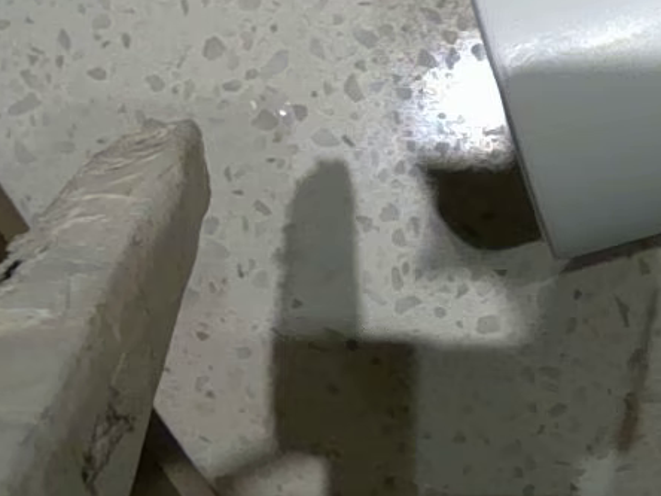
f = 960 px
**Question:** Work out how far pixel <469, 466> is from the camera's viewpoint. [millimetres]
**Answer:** 210 mm

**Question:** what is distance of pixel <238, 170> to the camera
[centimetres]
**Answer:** 21.1 cm

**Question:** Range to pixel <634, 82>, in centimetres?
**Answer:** 14.2 cm

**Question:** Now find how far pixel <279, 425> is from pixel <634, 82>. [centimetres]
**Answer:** 11.2 cm

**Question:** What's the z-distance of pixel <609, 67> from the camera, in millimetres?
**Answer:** 141 mm

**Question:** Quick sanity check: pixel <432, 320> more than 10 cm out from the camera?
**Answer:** yes

